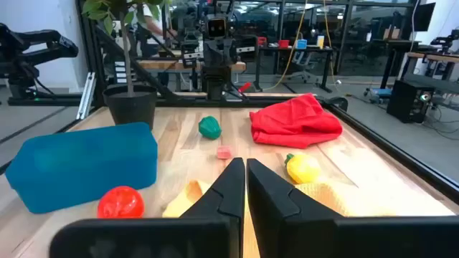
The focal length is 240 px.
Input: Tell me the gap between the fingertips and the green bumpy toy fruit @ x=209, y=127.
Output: 414 millimetres
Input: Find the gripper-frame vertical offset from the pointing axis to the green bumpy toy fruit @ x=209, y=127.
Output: 125 millimetres down
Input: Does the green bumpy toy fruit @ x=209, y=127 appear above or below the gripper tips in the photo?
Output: above
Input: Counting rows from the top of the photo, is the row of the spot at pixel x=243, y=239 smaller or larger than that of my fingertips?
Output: larger
